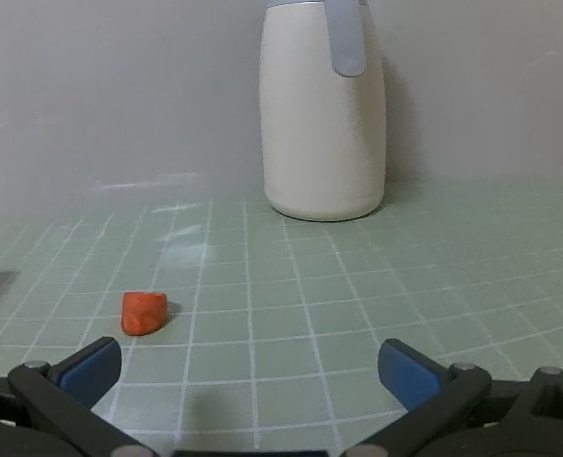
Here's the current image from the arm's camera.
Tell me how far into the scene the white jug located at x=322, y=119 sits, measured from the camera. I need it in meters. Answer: 0.344 m
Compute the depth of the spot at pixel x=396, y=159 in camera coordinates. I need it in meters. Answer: 0.500 m
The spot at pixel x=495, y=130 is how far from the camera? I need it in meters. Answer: 0.493 m
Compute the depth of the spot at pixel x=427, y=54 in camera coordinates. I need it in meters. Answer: 0.452 m
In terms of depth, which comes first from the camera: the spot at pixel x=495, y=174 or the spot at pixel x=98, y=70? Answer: the spot at pixel x=98, y=70
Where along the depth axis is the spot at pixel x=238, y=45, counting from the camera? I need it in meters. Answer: 0.437 m
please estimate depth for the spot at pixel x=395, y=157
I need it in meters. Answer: 0.499 m
